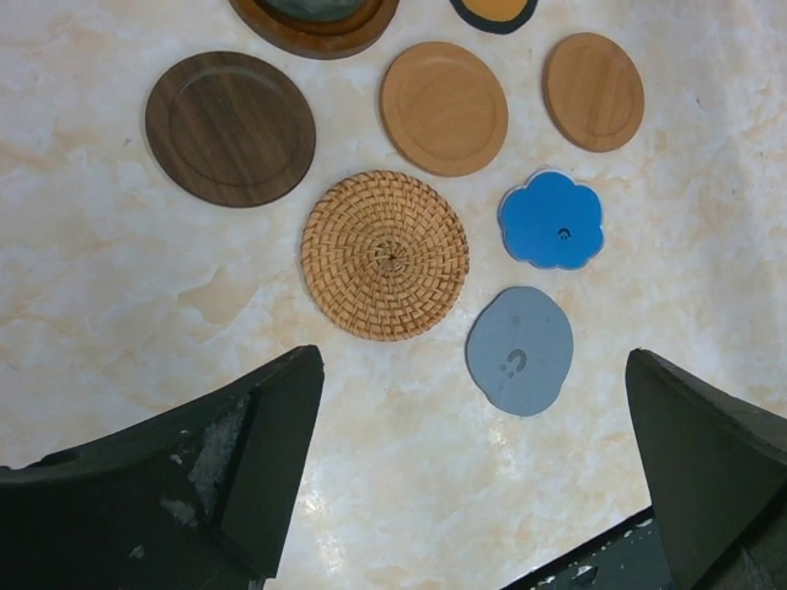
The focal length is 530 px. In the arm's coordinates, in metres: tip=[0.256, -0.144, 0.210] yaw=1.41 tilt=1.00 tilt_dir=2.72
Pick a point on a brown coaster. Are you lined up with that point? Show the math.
Brown coaster: at (231, 128)
Going straight down, the gripper lands at: (349, 350)
Offset right in the image ≈ -0.072 m
Offset up in the image ≈ 0.126 m
Image right, in the arm's axes = (cos(yaw), sin(yaw)) = (cos(1.41), sin(1.41)) = (0.160, 0.987)
Image up, in the arm's axes = (-sin(yaw), cos(yaw)) = (-0.987, 0.160)
Move = offset right × image right + offset up × image up = -0.072 × (0.160, 0.987) + 0.126 × (-0.987, 0.160) = (-0.136, -0.051) m
Goal = tip + move = (0.256, -0.144) + (-0.136, -0.051) = (0.120, -0.195) m
Length of the move = √((-0.136)² + (-0.051)²) = 0.145 m
Lined up (within 0.02 m)? 0.145 ≥ 0.02, so no
